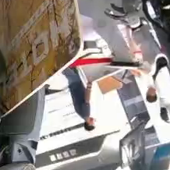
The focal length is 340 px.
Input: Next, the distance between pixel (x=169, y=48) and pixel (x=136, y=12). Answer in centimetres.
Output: 27.3 cm.
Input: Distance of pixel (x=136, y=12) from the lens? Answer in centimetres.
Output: 194.5 cm.
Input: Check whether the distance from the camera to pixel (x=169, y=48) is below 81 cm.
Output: No.
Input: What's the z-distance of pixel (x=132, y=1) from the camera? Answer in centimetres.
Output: 196.1 cm.
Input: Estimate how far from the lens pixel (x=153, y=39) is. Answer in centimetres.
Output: 195.8 cm.
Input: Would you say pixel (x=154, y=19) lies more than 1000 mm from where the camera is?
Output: Yes.
